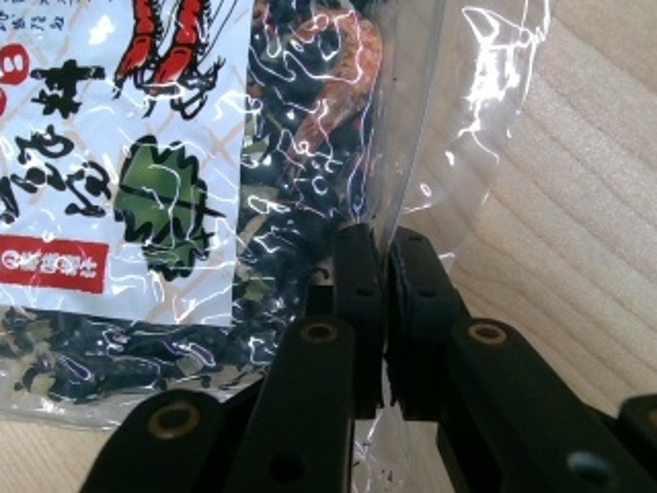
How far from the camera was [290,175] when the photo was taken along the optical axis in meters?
0.092

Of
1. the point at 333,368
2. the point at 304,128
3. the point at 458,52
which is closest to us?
the point at 333,368

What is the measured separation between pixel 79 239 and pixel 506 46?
11.1 cm

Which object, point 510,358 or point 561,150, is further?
point 561,150

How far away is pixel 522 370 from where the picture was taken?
0.062 metres

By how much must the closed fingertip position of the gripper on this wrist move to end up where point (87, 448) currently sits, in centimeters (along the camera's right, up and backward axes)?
(-8.2, -5.3, -2.0)

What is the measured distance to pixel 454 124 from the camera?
0.372 ft

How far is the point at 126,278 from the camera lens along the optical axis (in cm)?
9.7

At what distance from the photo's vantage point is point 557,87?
0.355 feet

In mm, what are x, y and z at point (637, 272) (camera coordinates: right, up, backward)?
(74, -6, -104)

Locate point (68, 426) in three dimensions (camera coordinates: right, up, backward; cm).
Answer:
(-7.5, -5.2, -13.0)

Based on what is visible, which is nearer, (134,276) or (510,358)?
(510,358)

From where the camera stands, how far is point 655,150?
103 mm

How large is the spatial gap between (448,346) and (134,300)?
0.067 metres

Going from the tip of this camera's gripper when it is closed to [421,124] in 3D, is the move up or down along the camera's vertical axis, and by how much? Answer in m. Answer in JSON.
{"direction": "up", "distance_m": 0.037}

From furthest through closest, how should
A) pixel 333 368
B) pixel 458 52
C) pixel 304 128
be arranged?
pixel 458 52, pixel 304 128, pixel 333 368

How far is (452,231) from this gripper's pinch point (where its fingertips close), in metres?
0.023

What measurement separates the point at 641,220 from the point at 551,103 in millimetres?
35

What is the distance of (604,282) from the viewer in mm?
106

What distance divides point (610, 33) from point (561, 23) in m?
0.012

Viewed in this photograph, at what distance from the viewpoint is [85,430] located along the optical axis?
0.406 ft

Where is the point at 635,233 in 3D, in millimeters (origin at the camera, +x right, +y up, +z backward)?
(73, 3, -104)

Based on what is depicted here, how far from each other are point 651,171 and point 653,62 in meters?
0.026

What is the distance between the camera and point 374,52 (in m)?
0.091

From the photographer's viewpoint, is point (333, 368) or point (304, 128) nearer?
point (333, 368)

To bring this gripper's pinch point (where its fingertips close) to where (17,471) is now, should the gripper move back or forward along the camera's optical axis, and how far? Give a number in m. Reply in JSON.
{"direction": "forward", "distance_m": 0.029}
